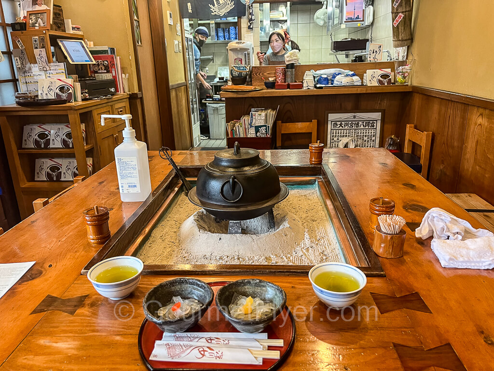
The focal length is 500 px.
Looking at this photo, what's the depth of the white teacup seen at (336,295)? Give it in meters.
0.94 m
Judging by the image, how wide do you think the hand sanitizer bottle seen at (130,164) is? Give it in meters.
0.09 m
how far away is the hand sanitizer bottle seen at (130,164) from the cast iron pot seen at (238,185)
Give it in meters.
0.32 m
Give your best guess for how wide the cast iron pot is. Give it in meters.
0.27 m
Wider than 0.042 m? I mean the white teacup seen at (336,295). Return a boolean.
True
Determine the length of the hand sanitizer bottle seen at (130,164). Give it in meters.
0.25 m
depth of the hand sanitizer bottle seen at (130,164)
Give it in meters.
1.42 m
